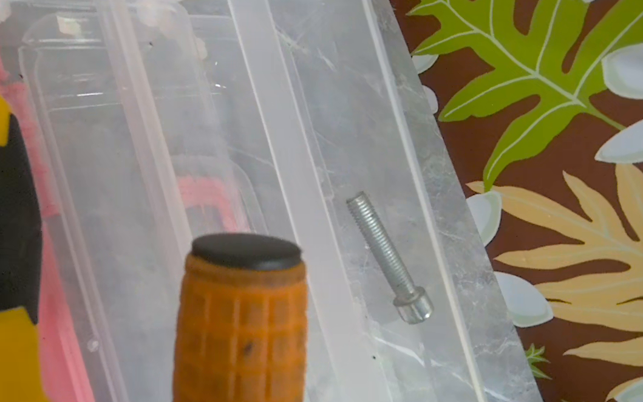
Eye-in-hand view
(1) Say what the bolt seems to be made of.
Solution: It seems to be made of shiny, silvery metal.
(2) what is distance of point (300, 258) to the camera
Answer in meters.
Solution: It's 0.07 metres away.
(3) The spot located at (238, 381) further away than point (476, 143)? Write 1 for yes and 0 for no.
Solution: 0
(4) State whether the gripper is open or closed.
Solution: I can't tell, because no gripper jaws can be clearly made out in the photo.
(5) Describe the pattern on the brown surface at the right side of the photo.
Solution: It has large green and tan leaves with white petal-like shapes.
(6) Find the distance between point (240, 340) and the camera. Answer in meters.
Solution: I'd say 0.07 metres.
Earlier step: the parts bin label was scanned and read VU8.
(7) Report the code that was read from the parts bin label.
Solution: VU8
